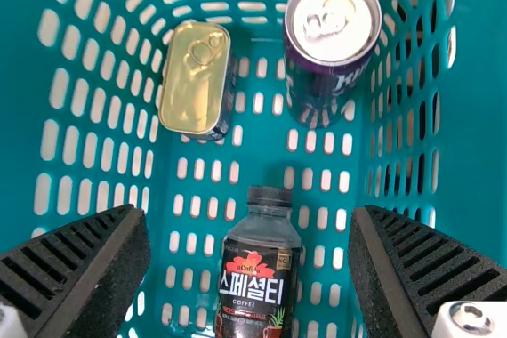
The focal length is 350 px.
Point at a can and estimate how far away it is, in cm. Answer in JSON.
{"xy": [332, 17], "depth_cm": 19.8}
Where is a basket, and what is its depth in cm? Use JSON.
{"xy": [427, 144], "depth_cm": 20.5}
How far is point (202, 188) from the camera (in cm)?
35.2
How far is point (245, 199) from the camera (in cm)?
34.8
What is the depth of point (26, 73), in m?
0.195
